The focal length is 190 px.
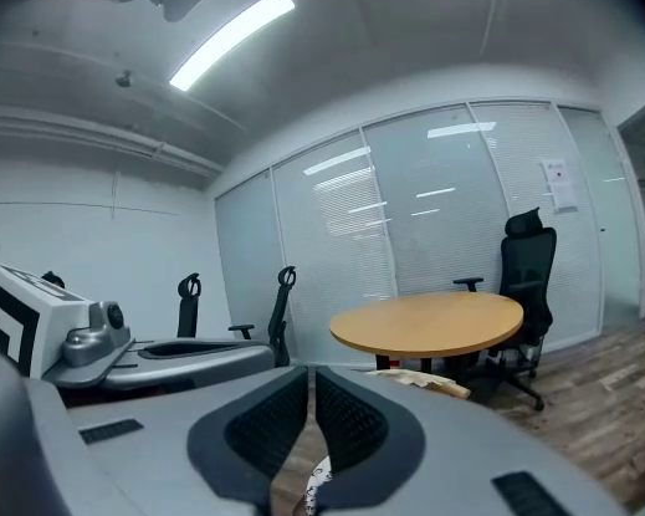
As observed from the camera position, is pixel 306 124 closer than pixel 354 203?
No

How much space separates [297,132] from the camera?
6.493 feet

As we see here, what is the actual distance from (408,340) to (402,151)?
1.62m

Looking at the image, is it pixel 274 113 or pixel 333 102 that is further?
pixel 274 113

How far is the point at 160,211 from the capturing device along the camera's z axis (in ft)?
6.33

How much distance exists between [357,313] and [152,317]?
2.19 meters

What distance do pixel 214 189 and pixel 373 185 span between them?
90.85 inches

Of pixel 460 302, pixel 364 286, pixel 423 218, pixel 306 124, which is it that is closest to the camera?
pixel 460 302

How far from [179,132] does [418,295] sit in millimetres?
3612

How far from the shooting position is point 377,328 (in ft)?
2.51

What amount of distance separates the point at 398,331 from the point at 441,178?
1392 millimetres

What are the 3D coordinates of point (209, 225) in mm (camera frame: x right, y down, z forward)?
(-1647, -501, 2473)

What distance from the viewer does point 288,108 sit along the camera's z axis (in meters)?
2.02

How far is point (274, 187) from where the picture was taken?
2.09 meters

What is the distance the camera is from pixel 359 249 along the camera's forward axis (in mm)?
1689

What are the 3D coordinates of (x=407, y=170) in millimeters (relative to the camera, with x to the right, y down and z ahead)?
(740, -770, 1518)

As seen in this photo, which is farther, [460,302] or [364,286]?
[364,286]

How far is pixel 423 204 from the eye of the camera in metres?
1.47

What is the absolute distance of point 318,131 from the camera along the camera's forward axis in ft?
6.15

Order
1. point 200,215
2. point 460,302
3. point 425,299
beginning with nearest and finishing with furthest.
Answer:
point 460,302
point 425,299
point 200,215

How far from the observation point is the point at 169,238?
196.6cm

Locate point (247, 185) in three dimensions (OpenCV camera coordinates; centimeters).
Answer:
(-95.0, -94.8, 225.8)

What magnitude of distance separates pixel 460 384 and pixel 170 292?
2751mm
